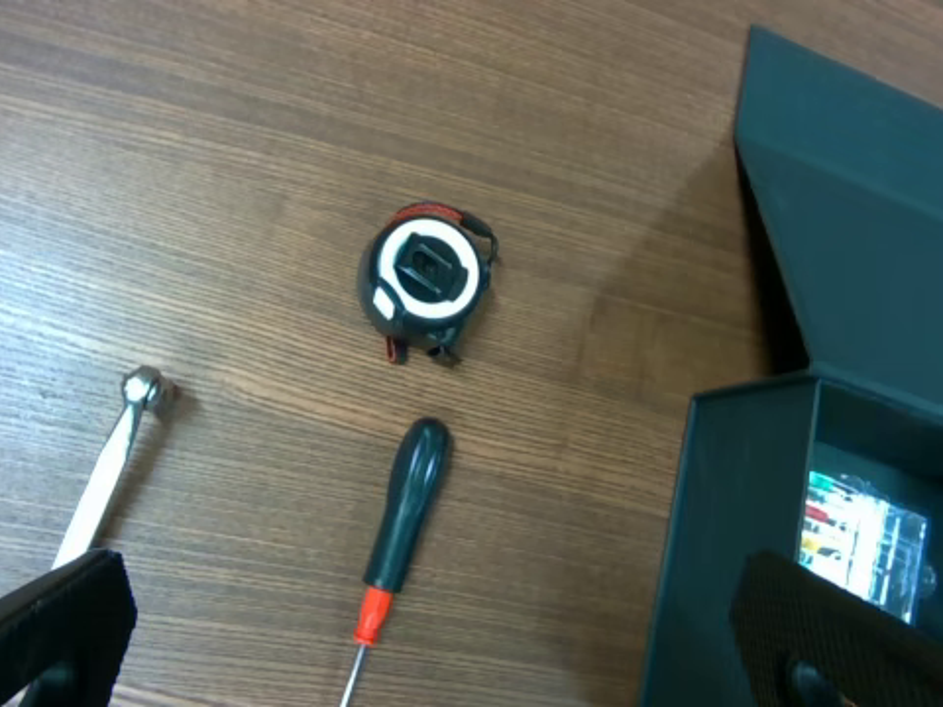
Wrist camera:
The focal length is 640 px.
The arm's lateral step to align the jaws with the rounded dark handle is 0.006 meters left.
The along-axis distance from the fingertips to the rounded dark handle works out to 0.158 meters.
